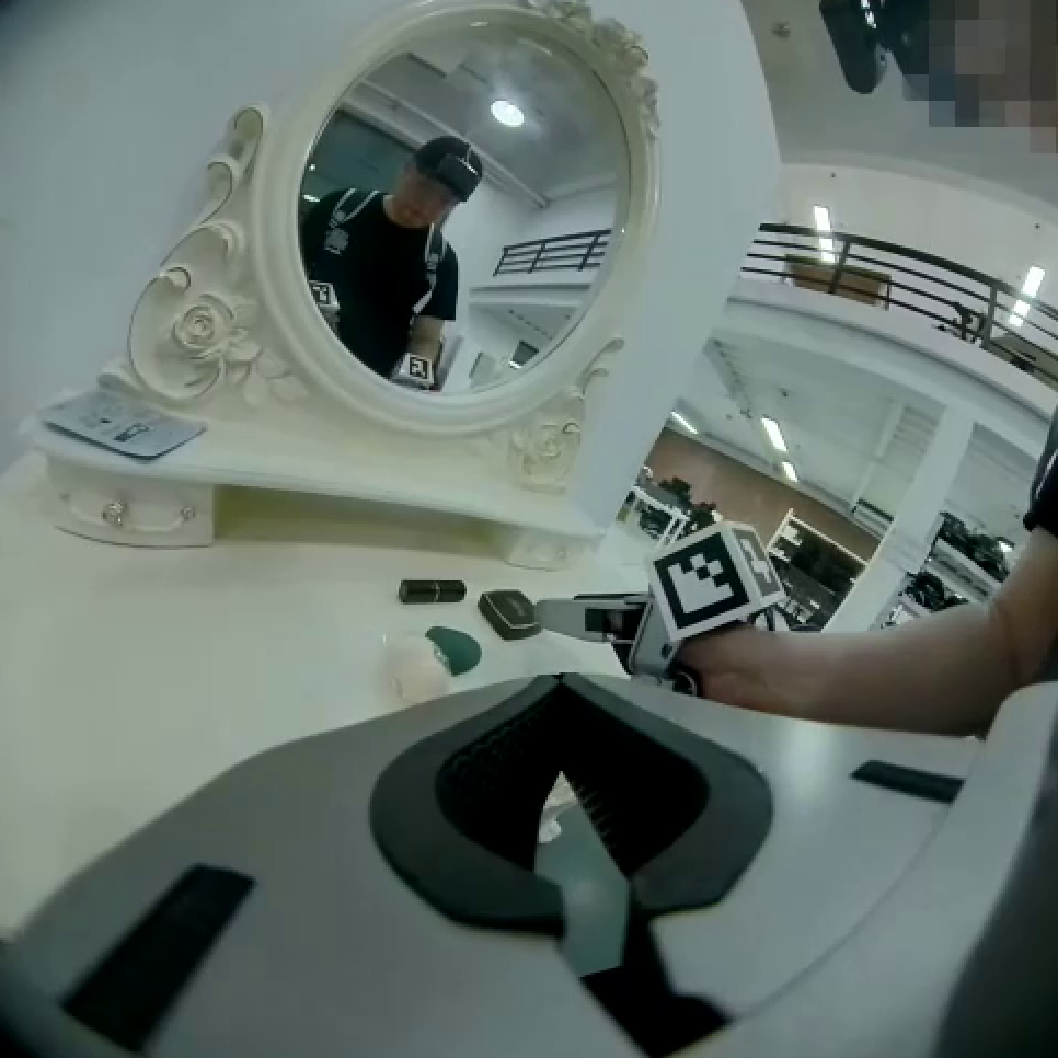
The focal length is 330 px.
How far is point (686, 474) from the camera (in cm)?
489.3
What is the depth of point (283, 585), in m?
0.26
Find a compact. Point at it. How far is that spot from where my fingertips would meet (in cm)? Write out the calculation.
Where the fingertips would meet: at (571, 674), depth: about 11.0 cm
Compact: at (509, 616), depth: about 36.8 cm
Forward = object depth - fingertip depth = 36.8 - 11.0 = 25.8 cm
Right of the fingertips: about -5.3 cm
Down from the fingertips: about 5.5 cm
Total distance = sqrt(forward^2 + right^2 + down^2) = sqrt(25.8^2 + (-5.3)^2 + 5.5^2) = 26.9 cm
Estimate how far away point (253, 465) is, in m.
0.25
